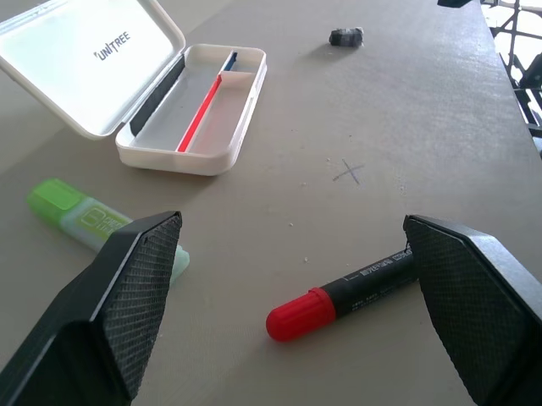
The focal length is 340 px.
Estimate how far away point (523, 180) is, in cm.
24.0
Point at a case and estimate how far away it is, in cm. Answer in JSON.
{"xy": [107, 63], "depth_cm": 25.6}
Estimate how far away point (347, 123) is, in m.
0.28
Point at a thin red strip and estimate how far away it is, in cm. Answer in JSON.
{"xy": [213, 89], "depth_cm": 29.6}
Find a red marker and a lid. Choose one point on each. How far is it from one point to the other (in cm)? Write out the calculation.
Red marker: pixel (345, 295), depth: about 16.2 cm
Lid: pixel (91, 58), depth: about 24.6 cm
Difference in the image plane: about 22.9 cm
Depth difference = 24.6 - 16.2 = 8.4 cm
Distance = sqrt(difference in the image plane^2 + depth difference^2) = sqrt(22.9^2 + 8.4^2) = 24.4 cm
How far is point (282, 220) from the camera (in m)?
0.21
